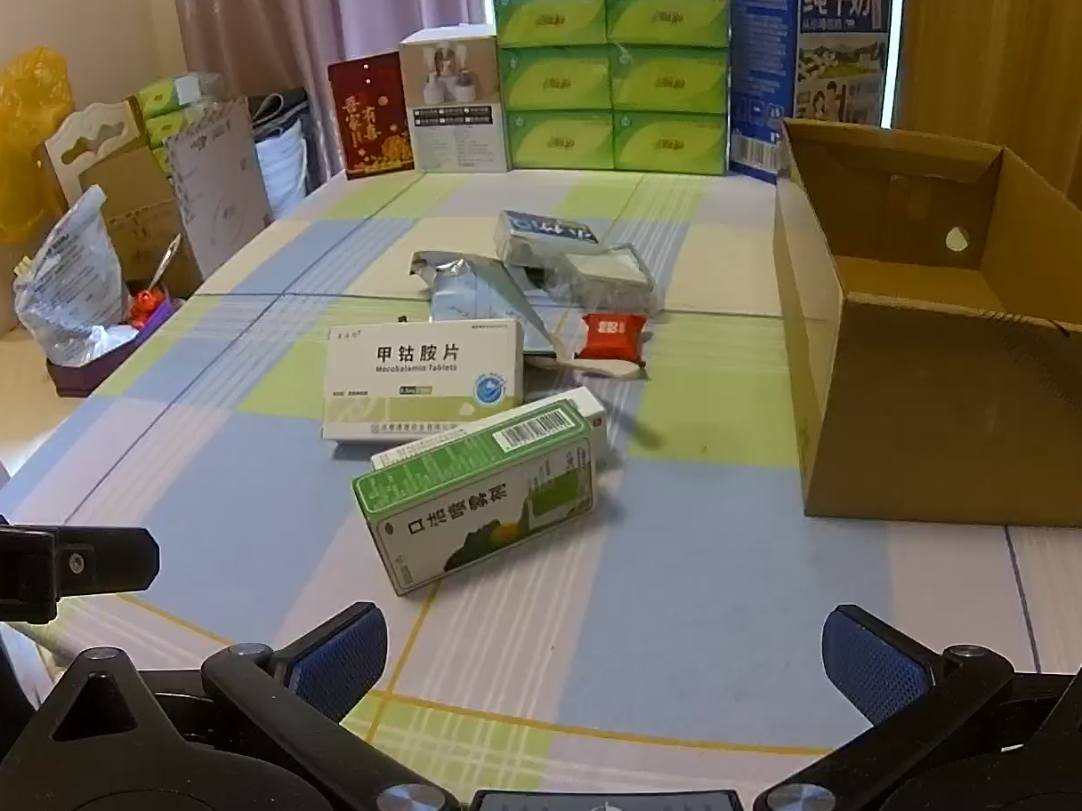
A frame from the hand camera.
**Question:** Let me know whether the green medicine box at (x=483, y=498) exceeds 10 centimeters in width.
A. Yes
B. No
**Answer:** B.

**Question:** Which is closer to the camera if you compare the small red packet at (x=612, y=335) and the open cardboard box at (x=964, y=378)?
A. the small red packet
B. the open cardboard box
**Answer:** B.

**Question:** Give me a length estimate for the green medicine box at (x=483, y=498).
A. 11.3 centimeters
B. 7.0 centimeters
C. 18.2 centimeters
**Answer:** A.

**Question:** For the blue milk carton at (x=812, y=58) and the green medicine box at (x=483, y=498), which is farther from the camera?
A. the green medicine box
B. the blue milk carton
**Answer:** B.

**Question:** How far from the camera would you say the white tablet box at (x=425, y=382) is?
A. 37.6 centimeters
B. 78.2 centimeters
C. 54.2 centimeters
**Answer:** A.

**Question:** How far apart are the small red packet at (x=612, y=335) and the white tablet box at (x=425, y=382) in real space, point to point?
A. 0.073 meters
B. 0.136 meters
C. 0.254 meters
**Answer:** B.

